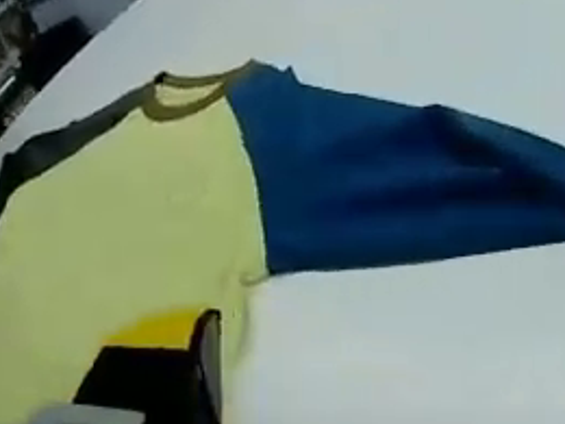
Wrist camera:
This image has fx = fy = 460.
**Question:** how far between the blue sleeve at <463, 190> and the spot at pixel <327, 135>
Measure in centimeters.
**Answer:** Straight line: 10.6 centimeters.

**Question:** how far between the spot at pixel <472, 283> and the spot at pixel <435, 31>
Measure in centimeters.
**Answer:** Straight line: 22.9 centimeters.

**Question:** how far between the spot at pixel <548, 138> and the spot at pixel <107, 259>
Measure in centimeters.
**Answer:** Straight line: 30.1 centimeters.

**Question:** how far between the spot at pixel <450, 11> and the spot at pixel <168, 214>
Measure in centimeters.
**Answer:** Straight line: 28.0 centimeters.

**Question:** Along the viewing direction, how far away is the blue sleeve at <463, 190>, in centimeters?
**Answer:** It's roughly 21.5 centimeters from the lens.

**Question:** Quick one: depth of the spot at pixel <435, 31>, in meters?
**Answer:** I'd estimate 0.329 meters.

